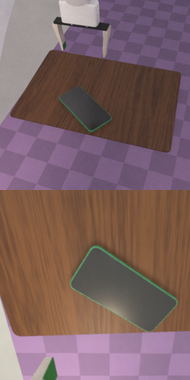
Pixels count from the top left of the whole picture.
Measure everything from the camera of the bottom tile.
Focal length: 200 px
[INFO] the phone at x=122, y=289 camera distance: 12 in.
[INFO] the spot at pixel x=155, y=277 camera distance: 11 in.
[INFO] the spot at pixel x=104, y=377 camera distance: 15 in.
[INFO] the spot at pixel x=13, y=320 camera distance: 14 in.
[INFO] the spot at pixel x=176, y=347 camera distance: 13 in.
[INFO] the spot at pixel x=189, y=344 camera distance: 13 in.
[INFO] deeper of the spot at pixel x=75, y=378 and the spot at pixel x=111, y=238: The spot at pixel x=75, y=378.
